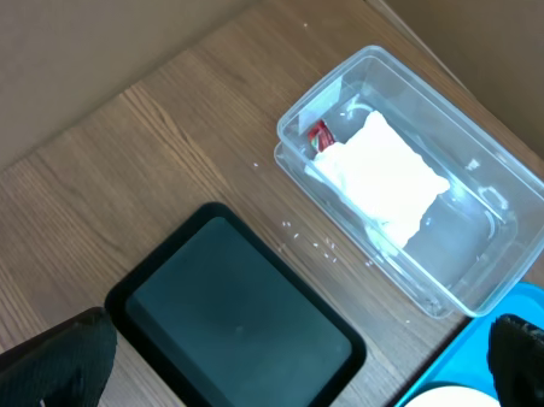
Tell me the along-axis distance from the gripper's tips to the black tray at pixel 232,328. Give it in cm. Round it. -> 29cm
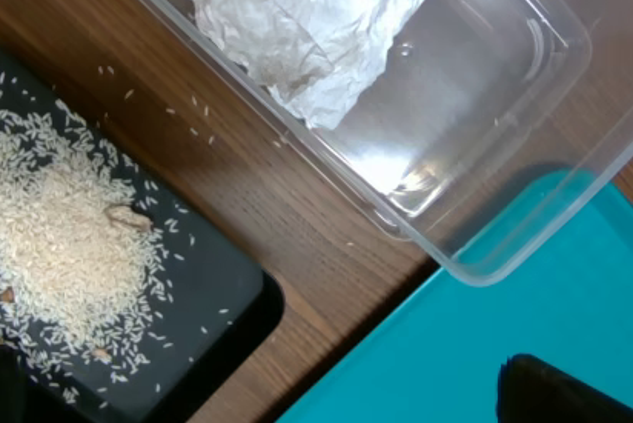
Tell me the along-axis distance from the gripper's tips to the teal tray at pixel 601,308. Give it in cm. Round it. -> 23cm
